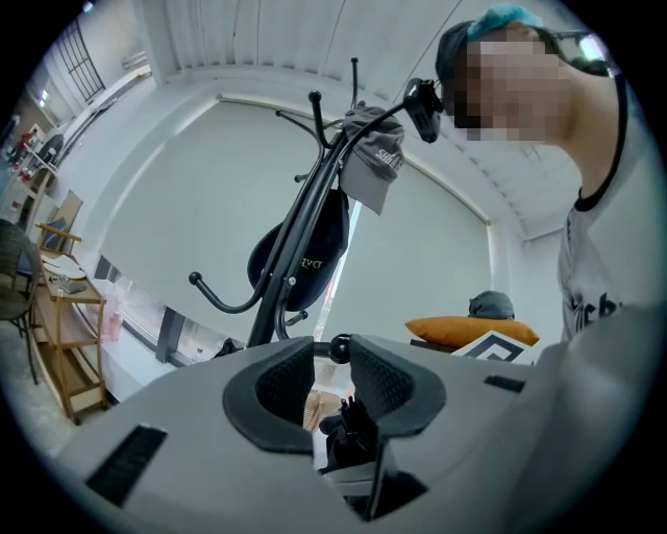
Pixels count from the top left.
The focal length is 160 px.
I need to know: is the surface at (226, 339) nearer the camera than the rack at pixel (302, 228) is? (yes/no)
no
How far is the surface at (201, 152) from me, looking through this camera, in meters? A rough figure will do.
about 0.85 m
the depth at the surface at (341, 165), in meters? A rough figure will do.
about 0.28 m
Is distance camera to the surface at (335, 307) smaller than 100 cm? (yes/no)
yes
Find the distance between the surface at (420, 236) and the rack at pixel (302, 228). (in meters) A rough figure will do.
about 1.19 m
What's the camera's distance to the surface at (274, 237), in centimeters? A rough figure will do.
about 25 cm
